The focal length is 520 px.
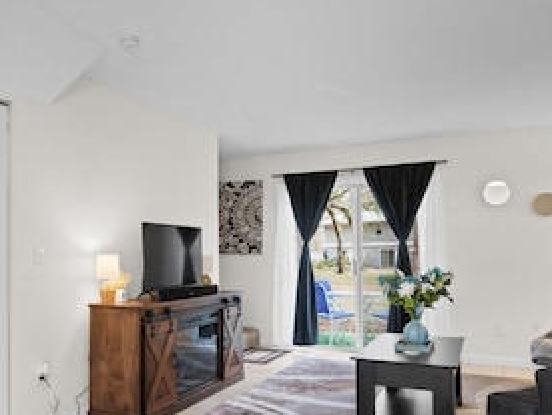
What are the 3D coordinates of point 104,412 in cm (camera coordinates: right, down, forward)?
(-125, 148, 349)

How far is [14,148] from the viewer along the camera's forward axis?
3.13 metres

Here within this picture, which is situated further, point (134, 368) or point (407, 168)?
point (407, 168)

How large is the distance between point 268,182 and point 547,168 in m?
3.04

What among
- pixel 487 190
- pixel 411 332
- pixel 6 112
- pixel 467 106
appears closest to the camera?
pixel 6 112

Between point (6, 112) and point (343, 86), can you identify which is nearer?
point (6, 112)

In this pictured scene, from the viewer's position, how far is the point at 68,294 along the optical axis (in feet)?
11.5

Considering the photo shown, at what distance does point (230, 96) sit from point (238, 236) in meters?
2.80

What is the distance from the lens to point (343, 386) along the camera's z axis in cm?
477

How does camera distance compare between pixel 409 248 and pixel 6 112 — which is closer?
pixel 6 112

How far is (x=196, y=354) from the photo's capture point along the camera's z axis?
420 centimetres

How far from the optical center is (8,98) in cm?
311

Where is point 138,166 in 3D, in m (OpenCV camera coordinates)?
(-1.22, -0.34, 4.44)

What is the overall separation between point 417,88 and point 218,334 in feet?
8.67

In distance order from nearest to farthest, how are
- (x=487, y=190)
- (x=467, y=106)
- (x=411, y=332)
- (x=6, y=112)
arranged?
1. (x=6, y=112)
2. (x=411, y=332)
3. (x=467, y=106)
4. (x=487, y=190)

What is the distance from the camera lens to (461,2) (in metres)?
3.12

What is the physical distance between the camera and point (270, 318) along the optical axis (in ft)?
22.1

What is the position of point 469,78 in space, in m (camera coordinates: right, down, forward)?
(1.40, -0.94, 4.42)

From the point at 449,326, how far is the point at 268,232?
2.40 metres

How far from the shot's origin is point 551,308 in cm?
585

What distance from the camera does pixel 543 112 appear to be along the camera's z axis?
556cm

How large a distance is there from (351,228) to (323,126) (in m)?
1.56

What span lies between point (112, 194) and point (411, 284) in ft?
7.71
